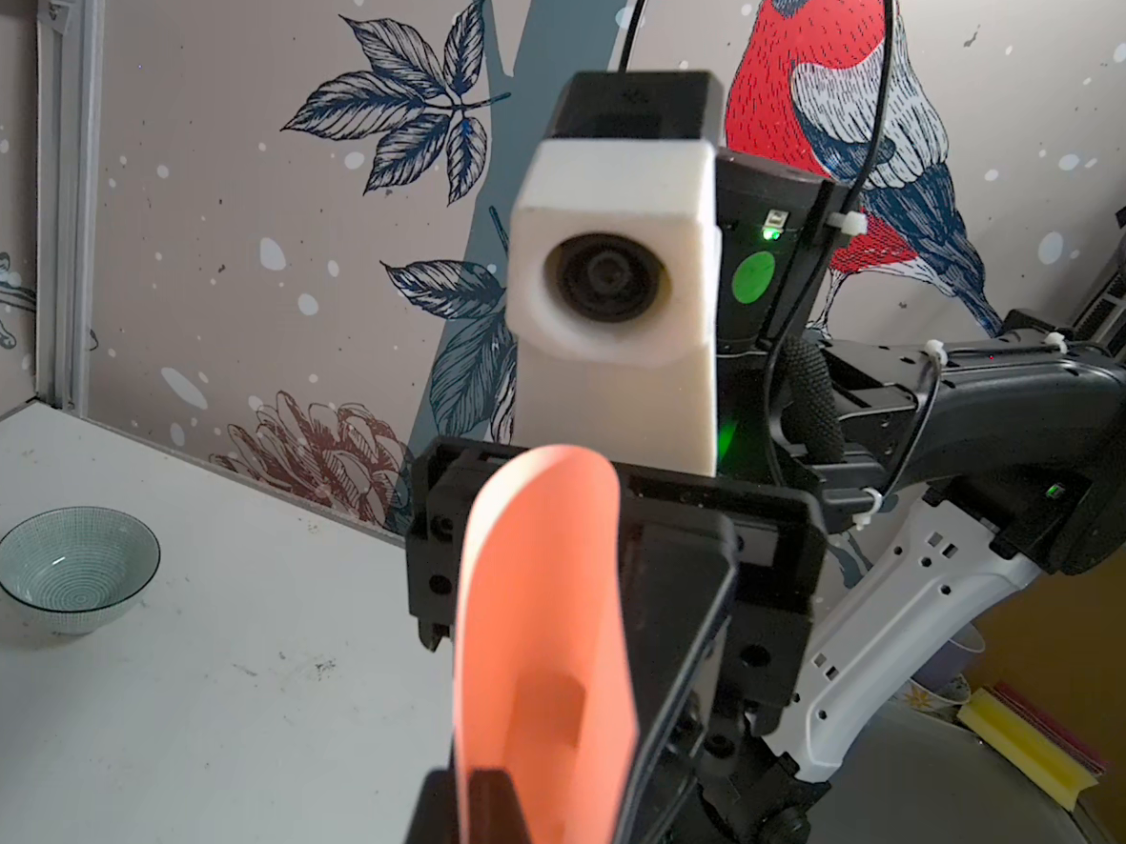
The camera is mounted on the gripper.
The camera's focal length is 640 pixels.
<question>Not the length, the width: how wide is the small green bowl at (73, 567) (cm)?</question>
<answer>10.3 centimeters</answer>
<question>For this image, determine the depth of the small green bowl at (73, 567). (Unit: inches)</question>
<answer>21.3 inches</answer>
